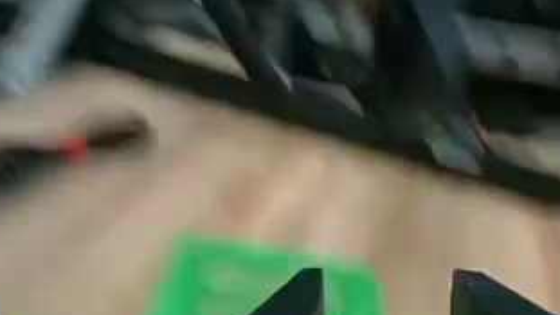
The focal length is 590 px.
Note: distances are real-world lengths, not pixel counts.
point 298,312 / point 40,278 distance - 31.8 centimetres
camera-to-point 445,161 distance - 61.5 centimetres
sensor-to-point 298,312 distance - 8.3 centimetres
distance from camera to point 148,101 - 63.7 centimetres
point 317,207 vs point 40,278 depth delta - 13.8 centimetres
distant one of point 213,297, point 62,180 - Point 62,180
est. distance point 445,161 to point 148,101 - 32.0 centimetres
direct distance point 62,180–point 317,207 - 20.2 centimetres
